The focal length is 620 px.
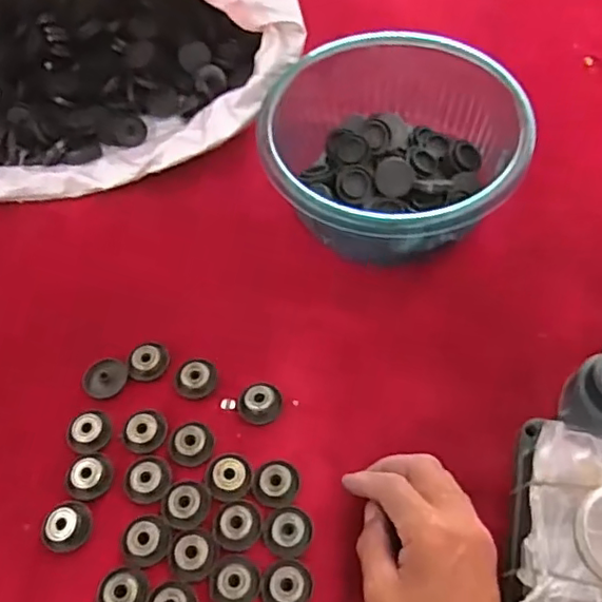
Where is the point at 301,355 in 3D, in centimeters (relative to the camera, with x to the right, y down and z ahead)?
(0.0, 4.3, 48.5)

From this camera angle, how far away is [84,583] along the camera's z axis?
0.40 meters

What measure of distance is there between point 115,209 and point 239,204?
0.12 m

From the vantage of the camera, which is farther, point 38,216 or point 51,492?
point 38,216

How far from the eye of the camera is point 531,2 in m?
0.72

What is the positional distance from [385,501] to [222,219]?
0.29 metres

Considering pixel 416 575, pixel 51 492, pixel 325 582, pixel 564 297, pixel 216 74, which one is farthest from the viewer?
pixel 216 74

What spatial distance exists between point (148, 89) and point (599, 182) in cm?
45.2

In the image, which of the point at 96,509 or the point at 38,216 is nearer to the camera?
the point at 96,509

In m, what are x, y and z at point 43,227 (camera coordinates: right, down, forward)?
(-0.233, -0.066, 0.571)

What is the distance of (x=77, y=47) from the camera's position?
0.63 m

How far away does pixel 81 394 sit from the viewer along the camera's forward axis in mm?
478

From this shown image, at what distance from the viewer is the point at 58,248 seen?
0.56 metres

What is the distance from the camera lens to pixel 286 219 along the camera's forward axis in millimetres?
546

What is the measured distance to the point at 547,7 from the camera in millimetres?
707

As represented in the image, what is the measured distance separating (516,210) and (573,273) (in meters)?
0.09

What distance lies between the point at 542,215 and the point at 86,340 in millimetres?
416

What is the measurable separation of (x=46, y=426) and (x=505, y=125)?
1.438ft

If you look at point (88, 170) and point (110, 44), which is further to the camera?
point (110, 44)

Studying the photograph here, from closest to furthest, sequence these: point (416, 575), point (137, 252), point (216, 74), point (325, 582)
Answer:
point (416, 575)
point (325, 582)
point (137, 252)
point (216, 74)

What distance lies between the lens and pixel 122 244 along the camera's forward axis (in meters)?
0.56

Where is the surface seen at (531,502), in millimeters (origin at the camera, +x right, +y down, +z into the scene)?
(145, 127, 381)

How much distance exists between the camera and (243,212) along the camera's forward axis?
1.823ft
